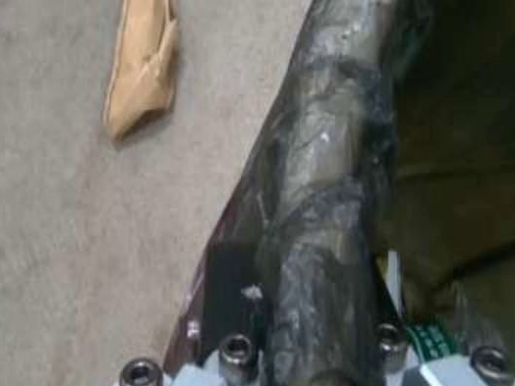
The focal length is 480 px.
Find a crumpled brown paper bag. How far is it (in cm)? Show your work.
Pixel: (144, 56)
Endpoints: (115, 52), (175, 63)
Apparent size = √((175 − 115)² + (63 − 52)²) = 61 px
True size ≈ 7.6 cm
Distance = focal length × true size ÷ apparent size = 480 × 7.6 ÷ 61 = 59.8 cm
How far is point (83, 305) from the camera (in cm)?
49.8
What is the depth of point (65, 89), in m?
0.62
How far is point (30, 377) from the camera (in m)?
0.47
